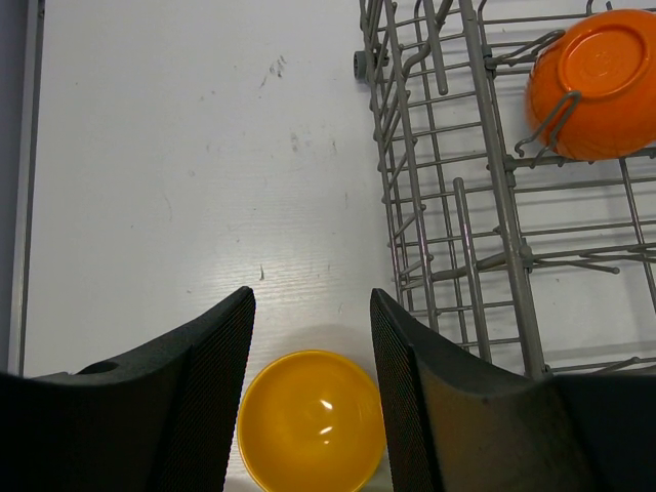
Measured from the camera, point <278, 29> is 416 mm away.
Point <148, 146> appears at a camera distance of 394 mm.
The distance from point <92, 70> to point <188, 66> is 99 mm.
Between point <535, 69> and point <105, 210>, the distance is 406 mm.
